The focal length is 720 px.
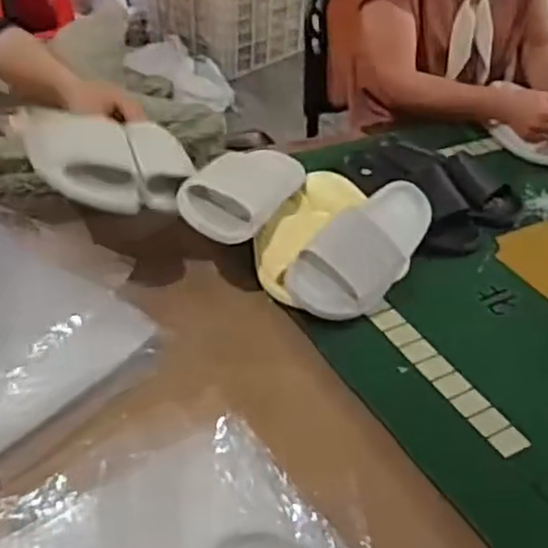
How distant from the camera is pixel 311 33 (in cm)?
160.2

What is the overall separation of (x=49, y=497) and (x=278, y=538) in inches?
7.60

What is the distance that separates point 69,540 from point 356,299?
0.400 m

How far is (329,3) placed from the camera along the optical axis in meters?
1.544

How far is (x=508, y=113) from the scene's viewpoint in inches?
48.23

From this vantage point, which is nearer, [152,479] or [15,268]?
[152,479]

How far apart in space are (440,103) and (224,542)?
955 millimetres

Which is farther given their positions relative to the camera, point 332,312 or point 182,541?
point 332,312

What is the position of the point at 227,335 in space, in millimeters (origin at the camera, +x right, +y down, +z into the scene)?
(-47, 70, 821)

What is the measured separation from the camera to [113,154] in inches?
35.19

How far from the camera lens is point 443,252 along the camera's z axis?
0.985 m

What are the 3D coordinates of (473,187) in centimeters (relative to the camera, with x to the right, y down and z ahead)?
(31.3, -13.5, 108.0)

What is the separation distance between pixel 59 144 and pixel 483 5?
0.900 m

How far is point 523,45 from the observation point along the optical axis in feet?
4.802

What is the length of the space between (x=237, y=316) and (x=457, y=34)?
33.02 inches

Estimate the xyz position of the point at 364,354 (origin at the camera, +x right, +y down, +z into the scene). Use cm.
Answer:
(11.0, 9.4, 83.2)

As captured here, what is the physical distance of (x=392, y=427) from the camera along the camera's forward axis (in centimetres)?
76.4

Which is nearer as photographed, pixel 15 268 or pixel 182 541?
pixel 182 541

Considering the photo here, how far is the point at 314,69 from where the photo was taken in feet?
5.433

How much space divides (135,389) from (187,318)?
0.139m

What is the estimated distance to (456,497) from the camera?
2.290 feet
